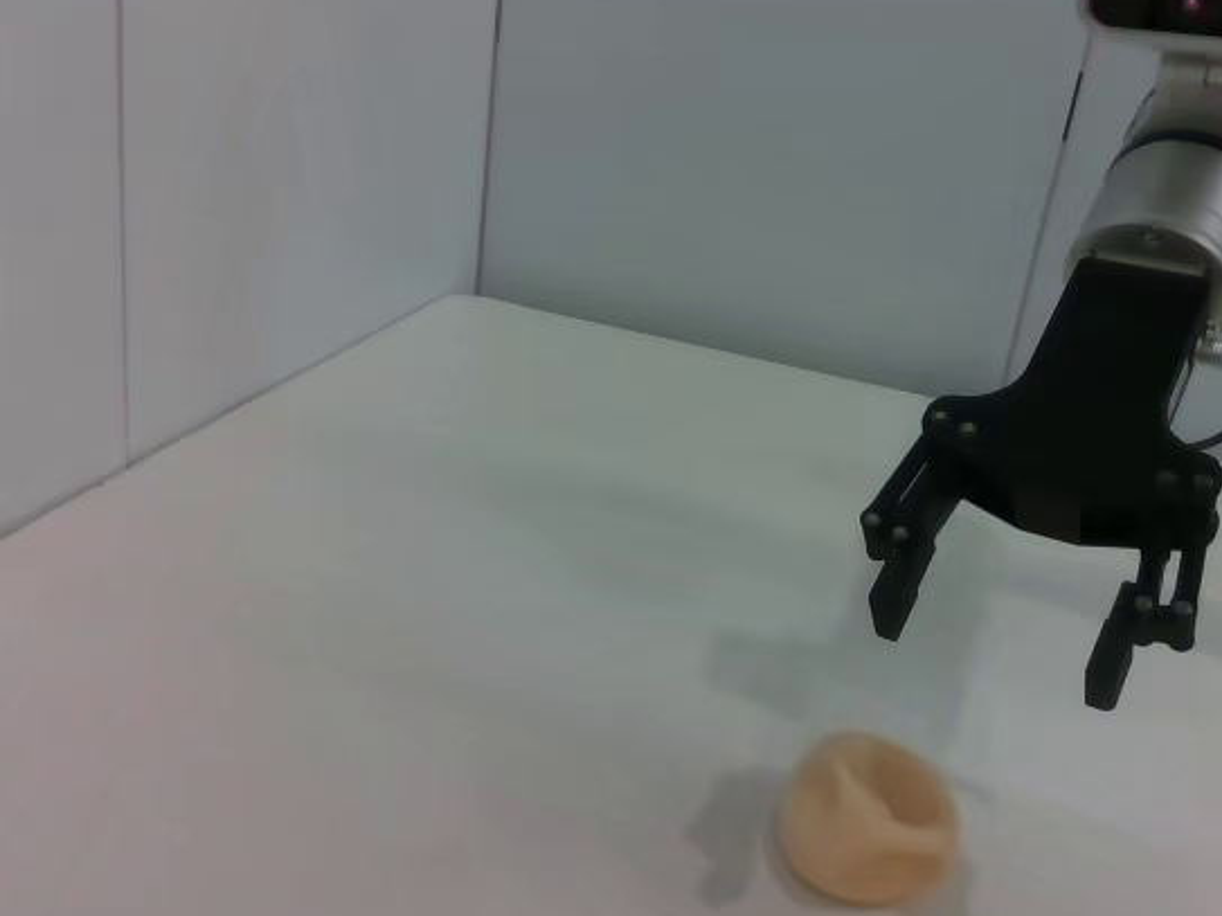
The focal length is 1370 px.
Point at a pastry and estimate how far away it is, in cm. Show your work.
Location: (872, 818)
Endpoints: (784, 787), (956, 861)
Apparent span = sqrt((956 - 784)^2 + (861 - 787)^2) = 187 px
True span: about 6.2 cm
Distance from the camera = focal length * true span / apparent span = 1370 * 6.2 / 187 = 45.4 cm
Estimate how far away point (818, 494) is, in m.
0.768
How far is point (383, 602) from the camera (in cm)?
59.2
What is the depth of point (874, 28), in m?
0.896
